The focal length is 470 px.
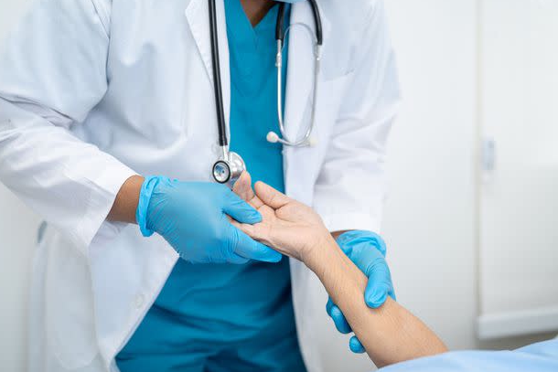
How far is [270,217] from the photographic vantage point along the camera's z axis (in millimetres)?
975

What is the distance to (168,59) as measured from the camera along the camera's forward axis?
91 centimetres

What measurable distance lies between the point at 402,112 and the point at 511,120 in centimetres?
40

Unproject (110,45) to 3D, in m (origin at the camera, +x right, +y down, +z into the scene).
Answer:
(-0.31, -0.26, 0.87)

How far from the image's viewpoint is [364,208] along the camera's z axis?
1134 mm

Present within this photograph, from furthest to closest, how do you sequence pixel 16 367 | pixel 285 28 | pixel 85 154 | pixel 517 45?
pixel 517 45, pixel 16 367, pixel 285 28, pixel 85 154

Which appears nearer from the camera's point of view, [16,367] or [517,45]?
[16,367]

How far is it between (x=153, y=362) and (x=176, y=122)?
0.52 metres

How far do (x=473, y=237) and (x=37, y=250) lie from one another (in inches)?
54.1

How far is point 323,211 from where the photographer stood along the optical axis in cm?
117

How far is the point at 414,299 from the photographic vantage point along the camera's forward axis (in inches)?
64.0

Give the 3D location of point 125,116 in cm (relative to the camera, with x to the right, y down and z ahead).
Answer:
(-30, -14, 93)

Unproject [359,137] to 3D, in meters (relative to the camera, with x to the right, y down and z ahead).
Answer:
(0.20, -0.12, 1.19)

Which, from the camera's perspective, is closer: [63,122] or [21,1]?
[63,122]

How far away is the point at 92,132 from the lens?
989 millimetres

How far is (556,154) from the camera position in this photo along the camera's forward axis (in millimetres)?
1654

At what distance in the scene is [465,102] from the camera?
1578mm

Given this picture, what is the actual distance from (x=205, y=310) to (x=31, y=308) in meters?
0.42

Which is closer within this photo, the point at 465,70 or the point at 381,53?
the point at 381,53

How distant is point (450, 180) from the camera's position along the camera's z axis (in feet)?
5.26

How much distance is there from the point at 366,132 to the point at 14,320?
3.32 feet

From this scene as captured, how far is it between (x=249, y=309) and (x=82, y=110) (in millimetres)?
558

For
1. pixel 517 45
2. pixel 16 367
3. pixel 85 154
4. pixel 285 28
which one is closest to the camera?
pixel 85 154
